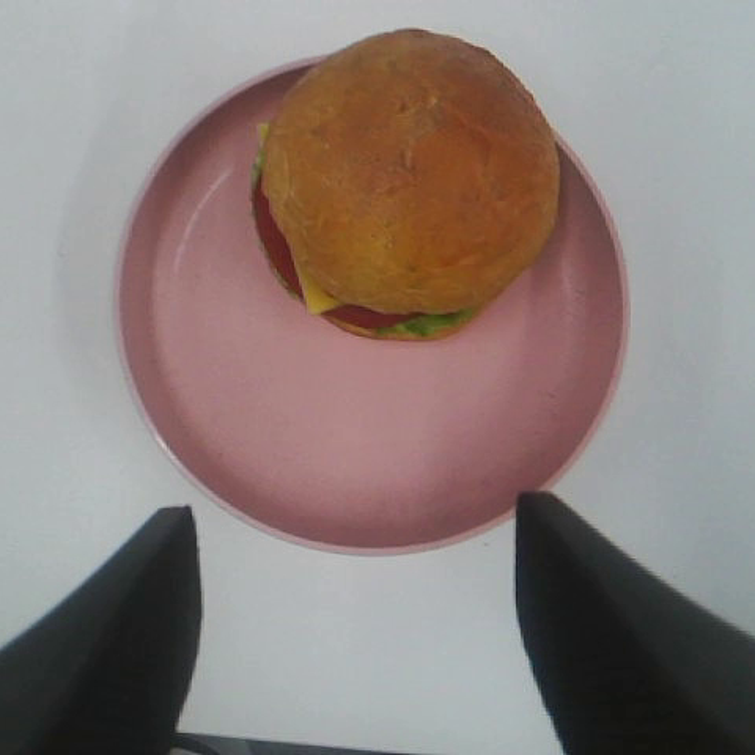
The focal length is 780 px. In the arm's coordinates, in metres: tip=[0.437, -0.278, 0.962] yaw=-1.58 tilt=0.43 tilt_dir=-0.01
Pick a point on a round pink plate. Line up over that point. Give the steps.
Round pink plate: at (362, 456)
Spot straight below the gripper: (333, 454)
Gap right in the image ≈ 0.013 m
Gap up in the image ≈ -0.002 m
Image right, in the arm's axes = (cos(yaw), sin(yaw)) = (cos(-1.58), sin(-1.58)) = (-0.009, -1.000)
Image up, in the arm's axes = (-sin(yaw), cos(yaw)) = (1.000, -0.009)
Move = gap right × image right + gap up × image up = 0.013 × (-0.009, -1.000) + (-0.002) × (1.000, -0.009) = (-0.002, -0.013) m
Target = tip + move = (0.437, -0.278) + (-0.002, -0.013) = (0.435, -0.291) m
Length of the move = √((-0.002)² + (-0.013)²) = 0.013 m
Lined up before moving (within 0.02 m)? 0.013 < 0.02, so yes
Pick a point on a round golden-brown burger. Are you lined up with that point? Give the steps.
Round golden-brown burger: at (408, 176)
Spot straight below the gripper: (333, 454)
Gap right in the image ≈ 0.023 m
Gap up in the image ≈ 0.094 m
Image right, in the arm's axes = (cos(yaw), sin(yaw)) = (cos(-1.58), sin(-1.58)) = (-0.009, -1.000)
Image up, in the arm's axes = (-sin(yaw), cos(yaw)) = (1.000, -0.009)
Move = gap right × image right + gap up × image up = 0.023 × (-0.009, -1.000) + 0.094 × (1.000, -0.009) = (0.094, -0.024) m
Target = tip + move = (0.437, -0.278) + (0.094, -0.024) = (0.531, -0.302) m
Length of the move = √(0.094² + (-0.024)²) = 0.097 m
Lined up (within 0.02 m)? 0.097 ≥ 0.02, so no
